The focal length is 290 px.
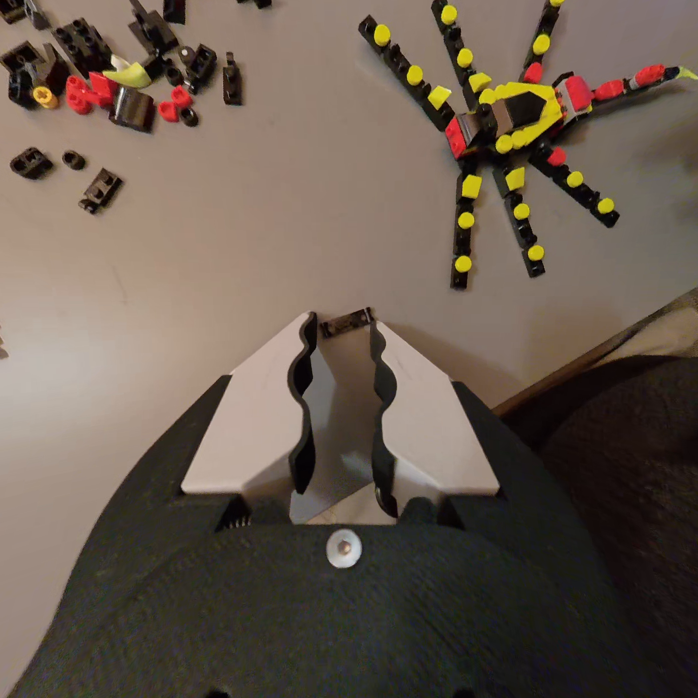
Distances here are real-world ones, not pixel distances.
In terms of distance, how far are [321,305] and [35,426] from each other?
14.5 centimetres

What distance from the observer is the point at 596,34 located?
17.7cm

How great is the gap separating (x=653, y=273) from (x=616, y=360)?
0.187 feet

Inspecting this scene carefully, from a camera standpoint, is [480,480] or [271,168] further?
[271,168]

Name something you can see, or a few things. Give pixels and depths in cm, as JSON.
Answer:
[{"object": "grey table", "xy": [264, 226], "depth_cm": 15.2}]

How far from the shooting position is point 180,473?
0.066 m

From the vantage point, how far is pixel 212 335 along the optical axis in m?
0.147

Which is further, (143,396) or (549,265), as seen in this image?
(549,265)

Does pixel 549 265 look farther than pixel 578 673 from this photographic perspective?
Yes

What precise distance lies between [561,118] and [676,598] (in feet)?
0.708

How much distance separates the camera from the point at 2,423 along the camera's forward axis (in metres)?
0.135

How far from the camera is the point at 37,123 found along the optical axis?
0.453ft

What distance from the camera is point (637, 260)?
0.587 feet

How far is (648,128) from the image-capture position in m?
0.180

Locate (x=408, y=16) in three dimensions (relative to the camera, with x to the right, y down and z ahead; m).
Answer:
(0.033, -0.184, 0.162)

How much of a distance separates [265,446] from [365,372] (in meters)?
0.091

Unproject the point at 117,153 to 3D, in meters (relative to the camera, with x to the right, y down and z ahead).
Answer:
(-0.113, -0.095, 0.143)

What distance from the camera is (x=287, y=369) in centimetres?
9.8
